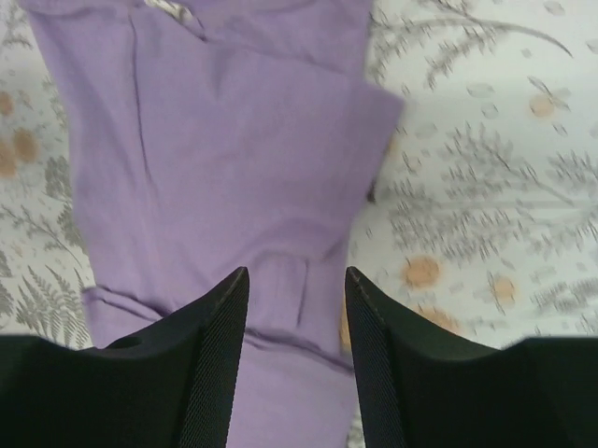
What depth would a depth sensor at the camera report for the point at (406,105)? [millimeters] No need to be exact. Don't use digits.
one hundred ninety-nine millimetres

How far does the point at (122,41) lie from the point of view of this shot? [millimeters] No need to be exact. Don't use digits.
two hundred fifty-four millimetres

The point at (122,41) from the point at (509,125), distance? [millimeters] No need to be exact. Don't use digits.
two hundred fifty-two millimetres

Estimate depth: the point at (509,125). [millimeters] No need to be exact. Don't use digits.
one hundred eighty-three millimetres

Depth of the point at (406,345) from the viewer? [millimeters] No need to be exact. Don't use digits.
seventy-two millimetres

